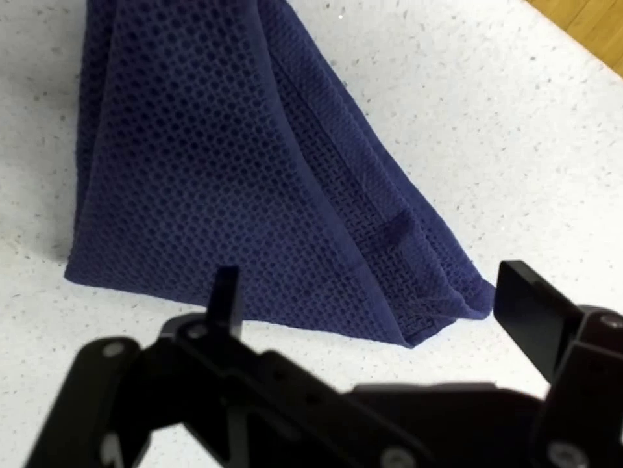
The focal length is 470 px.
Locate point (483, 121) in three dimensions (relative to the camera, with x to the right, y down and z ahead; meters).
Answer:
(0.092, -0.060, 0.260)

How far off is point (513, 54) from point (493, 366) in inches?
9.00

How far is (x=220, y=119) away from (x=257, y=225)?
5.8 centimetres

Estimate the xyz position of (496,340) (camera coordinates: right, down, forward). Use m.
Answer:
(0.133, 0.077, 0.353)

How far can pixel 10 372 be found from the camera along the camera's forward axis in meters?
0.293

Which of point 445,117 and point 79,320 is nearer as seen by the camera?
point 445,117

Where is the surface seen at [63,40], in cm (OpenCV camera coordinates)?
(-10.9, -8.5, 20.2)

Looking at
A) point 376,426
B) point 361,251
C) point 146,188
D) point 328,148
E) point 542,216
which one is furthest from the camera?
point 542,216

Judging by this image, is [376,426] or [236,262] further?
[236,262]

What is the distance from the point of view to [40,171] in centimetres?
23.0

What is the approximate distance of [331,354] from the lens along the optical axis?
0.333 meters

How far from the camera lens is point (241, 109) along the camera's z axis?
8.06 inches

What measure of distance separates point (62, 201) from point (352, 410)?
0.705 feet

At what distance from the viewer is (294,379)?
3.57 inches

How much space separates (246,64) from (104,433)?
0.504 ft

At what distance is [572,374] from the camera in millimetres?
90

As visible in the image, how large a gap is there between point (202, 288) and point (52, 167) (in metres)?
0.097

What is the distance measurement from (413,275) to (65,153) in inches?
7.76

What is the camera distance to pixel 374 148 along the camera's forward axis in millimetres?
250

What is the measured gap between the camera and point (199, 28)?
177mm

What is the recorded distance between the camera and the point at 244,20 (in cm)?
18.1

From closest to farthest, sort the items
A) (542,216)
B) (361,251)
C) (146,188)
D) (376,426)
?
(376,426)
(146,188)
(361,251)
(542,216)
